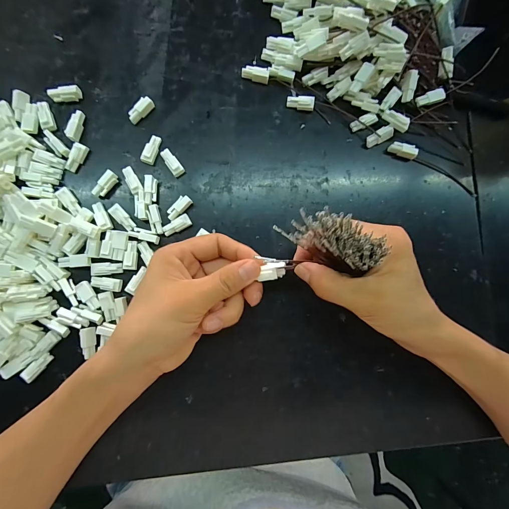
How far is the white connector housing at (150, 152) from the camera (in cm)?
26.1
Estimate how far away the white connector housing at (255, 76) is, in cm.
27.2
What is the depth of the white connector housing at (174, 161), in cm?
26.1
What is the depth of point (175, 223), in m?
0.252
